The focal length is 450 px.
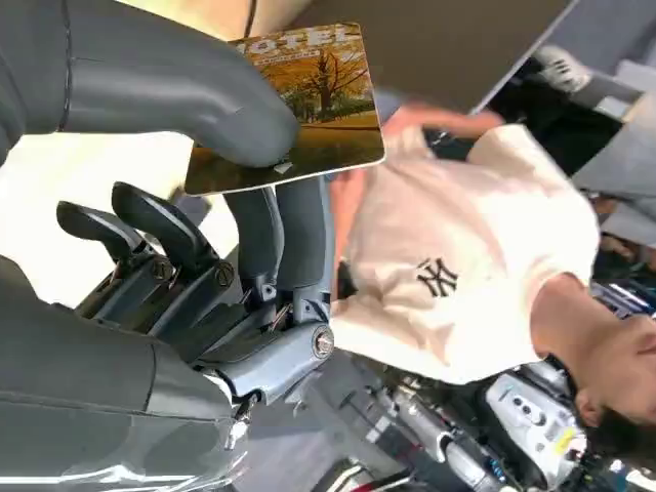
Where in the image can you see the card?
(310, 97)

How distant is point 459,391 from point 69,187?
1.850 metres

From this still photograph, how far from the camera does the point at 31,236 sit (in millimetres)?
391

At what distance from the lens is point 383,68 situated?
328 mm

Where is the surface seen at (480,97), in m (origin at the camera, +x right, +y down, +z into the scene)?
(0.091, -0.089, 0.274)

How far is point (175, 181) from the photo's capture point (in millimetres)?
495

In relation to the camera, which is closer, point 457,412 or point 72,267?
point 72,267

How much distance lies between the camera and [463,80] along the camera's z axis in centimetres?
28.7

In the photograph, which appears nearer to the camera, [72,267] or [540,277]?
[72,267]

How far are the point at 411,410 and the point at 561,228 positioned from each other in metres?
1.353

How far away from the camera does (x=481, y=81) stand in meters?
0.281

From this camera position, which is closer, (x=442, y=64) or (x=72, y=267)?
(x=442, y=64)

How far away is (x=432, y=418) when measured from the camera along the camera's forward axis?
72.76 inches

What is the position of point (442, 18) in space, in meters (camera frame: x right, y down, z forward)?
(0.083, -0.166, 0.331)

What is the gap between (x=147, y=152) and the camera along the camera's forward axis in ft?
1.448

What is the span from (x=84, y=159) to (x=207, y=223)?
0.674 feet

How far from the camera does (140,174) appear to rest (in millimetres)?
451

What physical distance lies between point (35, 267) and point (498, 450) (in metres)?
1.889
